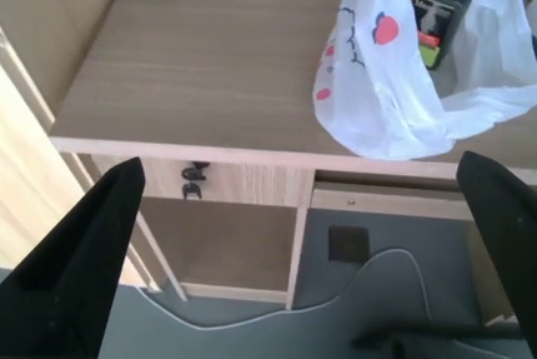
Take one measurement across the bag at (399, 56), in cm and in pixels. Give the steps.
Real span ≈ 24.8 cm
Edge pixels: (321, 56), (533, 56)
Span in pixels = 533 - 321 = 212 px
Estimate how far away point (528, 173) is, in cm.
46.8
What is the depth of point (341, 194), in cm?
57.3
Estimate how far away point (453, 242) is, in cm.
120.1
